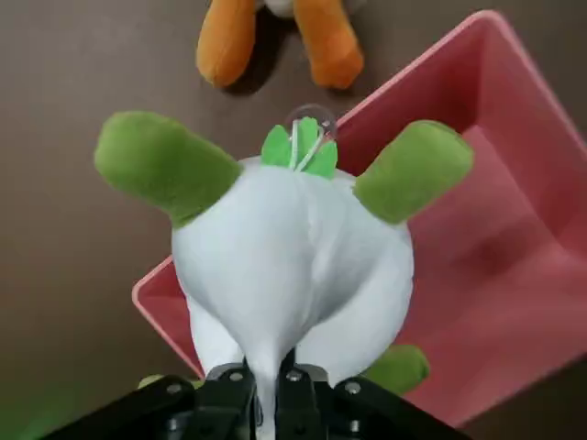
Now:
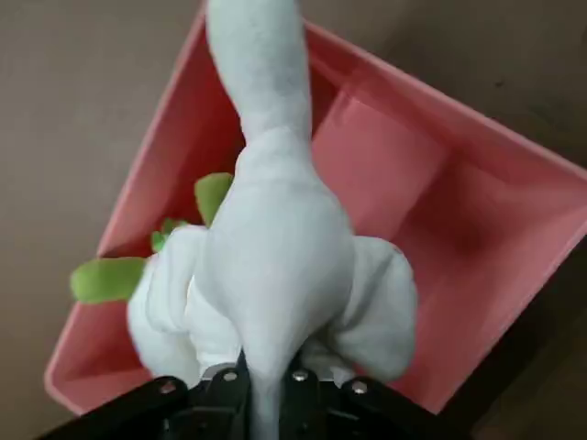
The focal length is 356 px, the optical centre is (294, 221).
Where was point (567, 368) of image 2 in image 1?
[538, 404]
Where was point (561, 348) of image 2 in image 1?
[541, 389]
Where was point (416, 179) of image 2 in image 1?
[500, 233]
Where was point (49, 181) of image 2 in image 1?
[149, 99]
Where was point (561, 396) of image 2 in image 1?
[525, 422]
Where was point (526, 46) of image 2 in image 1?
out of view
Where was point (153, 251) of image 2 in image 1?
hidden
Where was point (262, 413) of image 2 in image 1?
moved
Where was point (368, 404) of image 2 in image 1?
on the gripper
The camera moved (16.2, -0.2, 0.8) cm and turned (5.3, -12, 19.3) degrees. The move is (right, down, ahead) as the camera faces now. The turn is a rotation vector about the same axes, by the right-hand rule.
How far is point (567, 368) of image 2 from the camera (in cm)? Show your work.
Match in image 1: (538, 404)
Lens distortion: small
Corrected for the turn = (538, 404) rotated by (-5.3, 12, -19.3) degrees = (757, 361)
Parallax in x = 757 - 567 = 190 px
Pixels from centre = 757 - 294 = 463 px
Depth = (focal length * move right - pixels from centre * move ahead) / parallax = (356 * 16.2 - 463 * 0.8) / 190 = (5767.2 - 370.4) / 190 = 5396.8 / 190 = 28.4 cm
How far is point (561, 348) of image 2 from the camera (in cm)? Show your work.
Match in image 1: (541, 389)
Lens distortion: small
Corrected for the turn = (541, 389) rotated by (-5.3, 12, -19.3) degrees = (752, 341)
Parallax in x = 752 - 561 = 191 px
Pixels from centre = 752 - 294 = 458 px
Depth = (focal length * move right - pixels from centre * move ahead) / parallax = (356 * 16.2 - 458 * 0.8) / 191 = (5767.2 - 366.4) / 191 = 5400.8 / 191 = 28.3 cm
